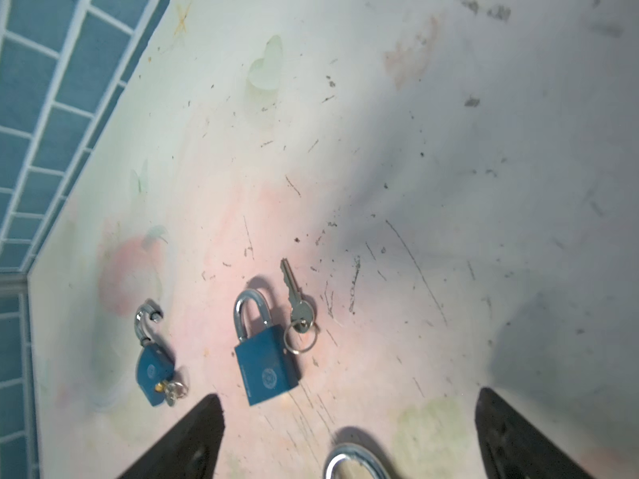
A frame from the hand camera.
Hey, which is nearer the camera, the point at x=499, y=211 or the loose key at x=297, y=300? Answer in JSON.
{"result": "point at x=499, y=211"}

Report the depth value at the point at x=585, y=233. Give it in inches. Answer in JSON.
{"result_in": 3.3}

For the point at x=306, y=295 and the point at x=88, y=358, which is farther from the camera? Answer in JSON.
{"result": "point at x=88, y=358"}

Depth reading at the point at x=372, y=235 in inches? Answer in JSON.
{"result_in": 5.3}

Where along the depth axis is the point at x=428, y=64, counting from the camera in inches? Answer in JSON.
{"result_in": 4.8}

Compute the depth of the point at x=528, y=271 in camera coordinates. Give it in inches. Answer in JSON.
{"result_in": 3.7}

